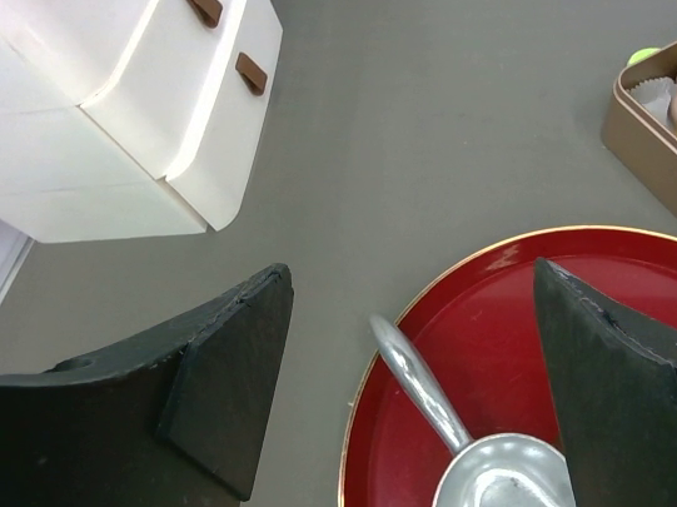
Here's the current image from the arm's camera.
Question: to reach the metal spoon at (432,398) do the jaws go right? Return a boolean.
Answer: true

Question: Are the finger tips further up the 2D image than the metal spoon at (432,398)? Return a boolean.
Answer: true

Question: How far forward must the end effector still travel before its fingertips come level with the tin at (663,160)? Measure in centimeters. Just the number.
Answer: 16.2

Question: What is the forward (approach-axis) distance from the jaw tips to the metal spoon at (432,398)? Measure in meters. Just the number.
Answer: 0.014

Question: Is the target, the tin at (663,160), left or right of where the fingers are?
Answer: right

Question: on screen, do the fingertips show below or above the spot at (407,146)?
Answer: below

